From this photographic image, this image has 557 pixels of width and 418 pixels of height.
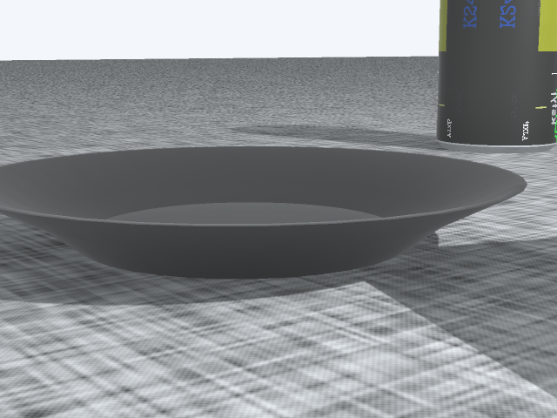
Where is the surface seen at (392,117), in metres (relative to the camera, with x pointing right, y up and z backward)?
(0.102, 0.082, -0.839)

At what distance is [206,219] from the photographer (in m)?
0.320

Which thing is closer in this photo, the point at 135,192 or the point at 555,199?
the point at 135,192

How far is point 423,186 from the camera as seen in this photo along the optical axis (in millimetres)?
333

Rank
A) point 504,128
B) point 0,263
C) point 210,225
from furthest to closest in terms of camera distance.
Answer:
1. point 504,128
2. point 0,263
3. point 210,225

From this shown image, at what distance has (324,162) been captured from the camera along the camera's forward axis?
0.373 m

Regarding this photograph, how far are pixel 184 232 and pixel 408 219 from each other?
5.5cm

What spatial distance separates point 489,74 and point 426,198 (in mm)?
244

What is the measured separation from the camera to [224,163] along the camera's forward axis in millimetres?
376

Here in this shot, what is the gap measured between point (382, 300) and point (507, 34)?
1.132ft

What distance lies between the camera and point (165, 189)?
0.355 metres

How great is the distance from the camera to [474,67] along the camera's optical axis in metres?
0.546

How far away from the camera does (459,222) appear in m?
0.335

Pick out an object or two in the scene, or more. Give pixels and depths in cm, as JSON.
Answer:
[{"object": "plate", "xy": [248, 199], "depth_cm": 35.6}]

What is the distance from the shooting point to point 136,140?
63.0cm

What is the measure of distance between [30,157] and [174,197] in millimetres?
212

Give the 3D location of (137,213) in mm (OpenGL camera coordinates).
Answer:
(-50, -2, -330)

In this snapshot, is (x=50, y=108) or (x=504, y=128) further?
(x=50, y=108)
